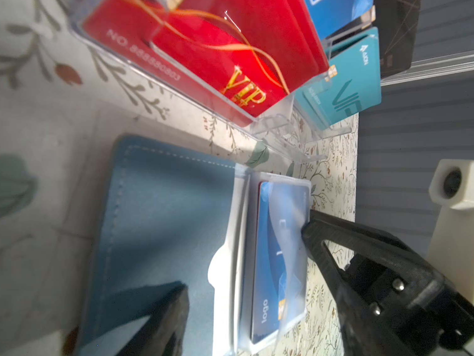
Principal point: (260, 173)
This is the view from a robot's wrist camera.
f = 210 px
[request] Tell me the x, y and z of the blue credit card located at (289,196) as seen from the camera, in inches, with x right, y forward, z up.
[reply] [0.8, 5.6, -0.5]
